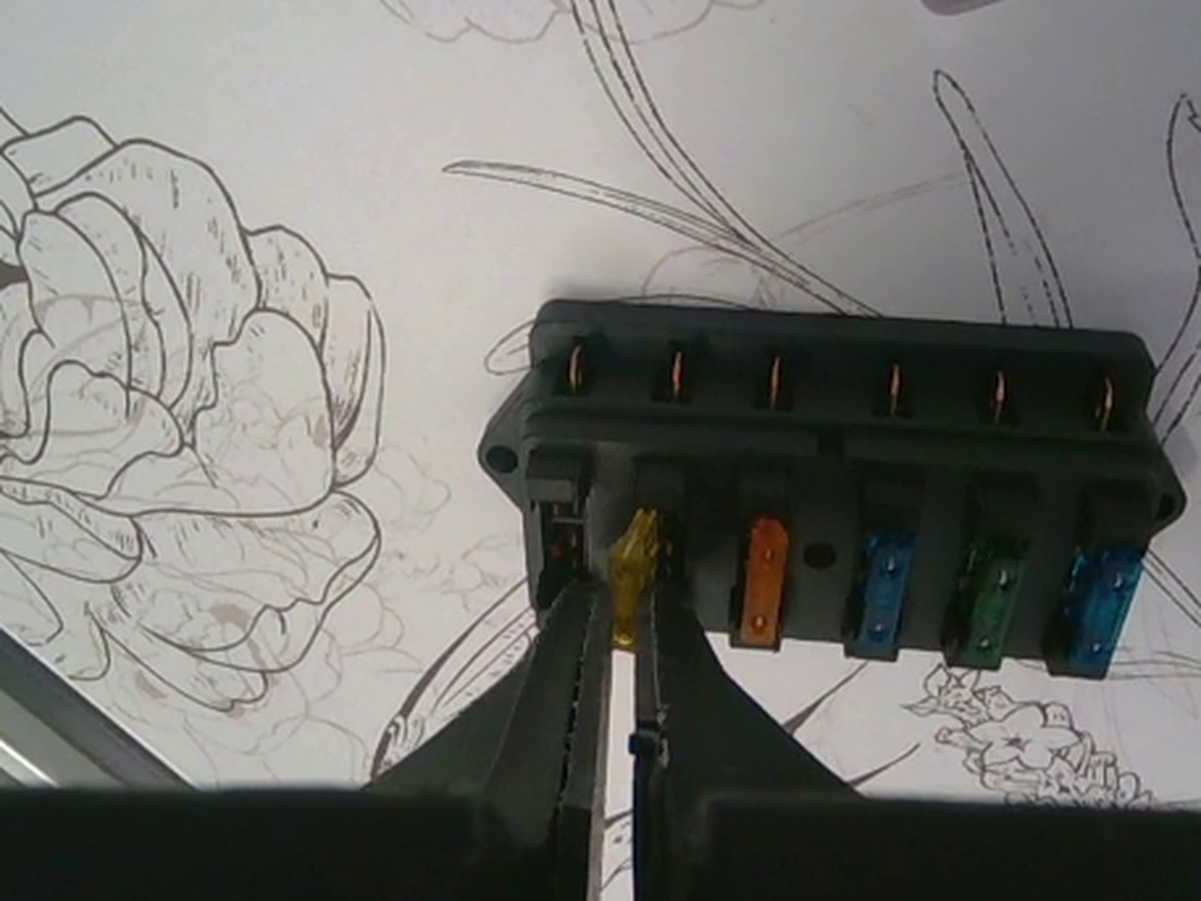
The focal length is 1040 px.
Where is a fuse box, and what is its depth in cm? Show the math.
Pixel: (837, 476)
Edge pixels: (479, 456), (1184, 510)
Span in pixels = sqrt((1184 - 479)**2 + (510 - 456)**2) = 707 px
Real span ~ 10.7 cm
Depth = focal length * real span / span in pixels = 1040 * 10.7 / 707 = 15.7 cm
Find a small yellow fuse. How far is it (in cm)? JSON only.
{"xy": [634, 555], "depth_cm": 14.1}
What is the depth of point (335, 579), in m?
0.207
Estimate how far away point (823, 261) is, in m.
0.157
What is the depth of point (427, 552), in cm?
20.0
